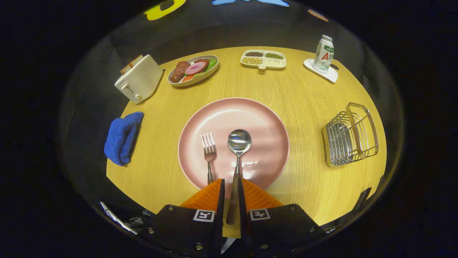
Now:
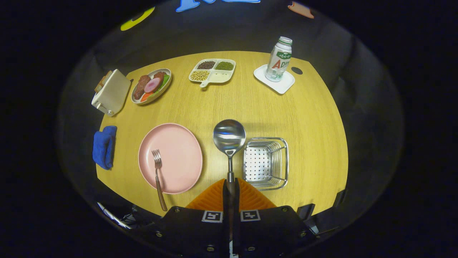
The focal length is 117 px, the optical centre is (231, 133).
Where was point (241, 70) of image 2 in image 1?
[290, 61]
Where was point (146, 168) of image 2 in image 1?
[190, 161]
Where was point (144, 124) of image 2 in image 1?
[186, 105]
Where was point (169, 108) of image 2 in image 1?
[223, 88]
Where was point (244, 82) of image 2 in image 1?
[298, 70]
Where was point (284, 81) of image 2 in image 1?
[330, 73]
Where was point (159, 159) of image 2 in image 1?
[213, 148]
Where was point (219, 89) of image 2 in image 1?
[277, 74]
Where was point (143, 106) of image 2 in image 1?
[184, 88]
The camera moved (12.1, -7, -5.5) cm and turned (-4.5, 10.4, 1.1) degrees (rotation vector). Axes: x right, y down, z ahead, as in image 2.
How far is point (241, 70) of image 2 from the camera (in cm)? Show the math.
Same point in image 1: (290, 61)
Lens distortion: too large to triangulate
Depth ≈ 37.9 cm
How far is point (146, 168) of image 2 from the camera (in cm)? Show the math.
Same point in image 1: (190, 161)
Lens distortion: too large to triangulate
Depth ≈ 25.6 cm
